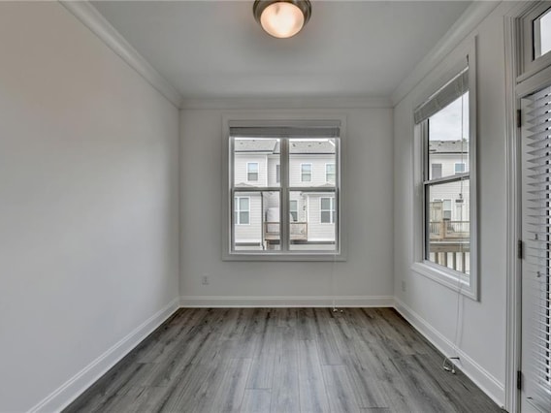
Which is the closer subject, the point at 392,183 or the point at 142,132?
the point at 142,132

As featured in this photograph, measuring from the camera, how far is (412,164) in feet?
10.2

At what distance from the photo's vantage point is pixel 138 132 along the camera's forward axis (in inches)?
106

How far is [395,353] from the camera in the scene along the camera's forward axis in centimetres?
248

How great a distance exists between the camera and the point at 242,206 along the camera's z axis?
3806 mm

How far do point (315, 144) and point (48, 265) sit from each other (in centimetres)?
306

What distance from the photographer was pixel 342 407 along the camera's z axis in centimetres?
180

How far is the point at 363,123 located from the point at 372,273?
77.5 inches

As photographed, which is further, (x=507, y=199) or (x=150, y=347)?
(x=150, y=347)

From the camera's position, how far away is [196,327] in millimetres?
3056

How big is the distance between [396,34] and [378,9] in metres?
0.39

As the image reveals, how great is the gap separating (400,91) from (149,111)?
2814 mm

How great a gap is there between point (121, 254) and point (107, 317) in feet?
1.66

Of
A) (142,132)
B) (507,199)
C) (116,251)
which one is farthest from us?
(142,132)

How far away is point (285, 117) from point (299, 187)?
0.93 m

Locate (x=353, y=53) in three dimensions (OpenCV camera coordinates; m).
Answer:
(0.71, -1.40, 2.57)

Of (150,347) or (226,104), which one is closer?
(150,347)

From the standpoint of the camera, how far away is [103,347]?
7.16 ft

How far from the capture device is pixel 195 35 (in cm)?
230

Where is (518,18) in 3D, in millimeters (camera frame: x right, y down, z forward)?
(1471, -1136, 1696)

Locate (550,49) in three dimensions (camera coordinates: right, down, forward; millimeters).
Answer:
(1505, -857, 1533)

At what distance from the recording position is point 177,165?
143 inches

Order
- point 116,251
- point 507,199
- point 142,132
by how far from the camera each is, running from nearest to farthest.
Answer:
point 507,199, point 116,251, point 142,132
